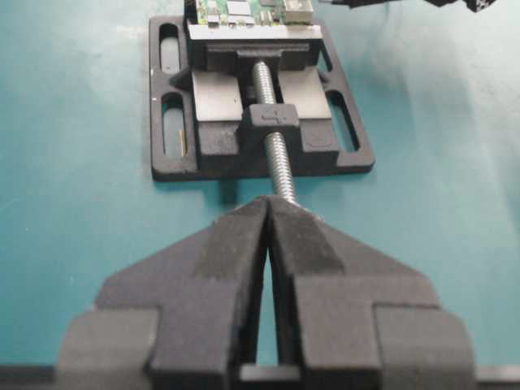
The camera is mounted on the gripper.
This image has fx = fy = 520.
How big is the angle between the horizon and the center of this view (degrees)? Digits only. 51
